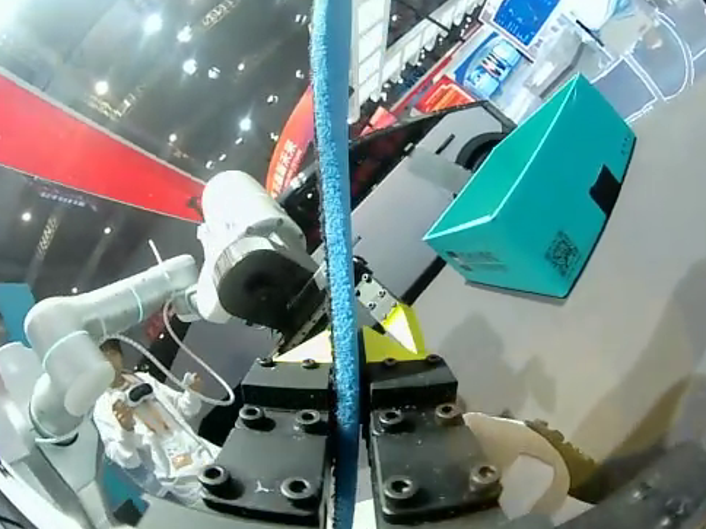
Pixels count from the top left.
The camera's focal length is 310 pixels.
Estimate how far from the lens the surface at (267, 397) is. 0.08 metres.
how far is the surface at (199, 165) from the surface at (576, 235) in real life 6.74 metres.
Can you tell how far the surface at (188, 133) is from the camera? 5.05 metres.
am i right that the surface at (102, 149) is further from camera than the surface at (355, 155) Yes.
Looking at this photo, what's the depth of the surface at (576, 235)? 0.30 metres.
Between the surface at (110, 60) and the surface at (199, 165), which is at greater depth? The surface at (199, 165).
Let me check the distance from the surface at (110, 60) to the surface at (355, 155). 4.52 metres.
